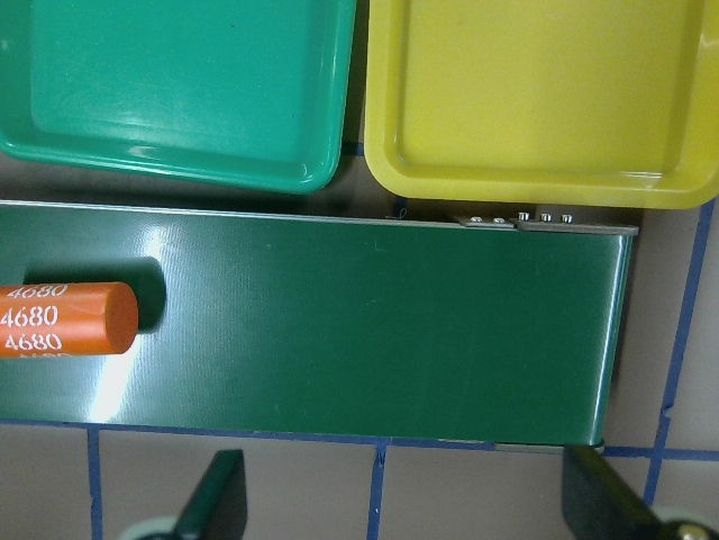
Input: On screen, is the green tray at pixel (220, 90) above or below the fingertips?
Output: Above.
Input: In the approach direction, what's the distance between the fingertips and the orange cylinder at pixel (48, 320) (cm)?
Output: 15.8 centimeters.
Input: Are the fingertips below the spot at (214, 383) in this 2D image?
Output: Yes.
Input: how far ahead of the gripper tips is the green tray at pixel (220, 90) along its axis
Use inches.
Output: 9.4 inches.
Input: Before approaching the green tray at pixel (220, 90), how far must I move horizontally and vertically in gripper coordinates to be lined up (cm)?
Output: Left 11.7 centimeters, up 16.9 centimeters.
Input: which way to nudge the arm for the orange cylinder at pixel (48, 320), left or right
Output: Left.
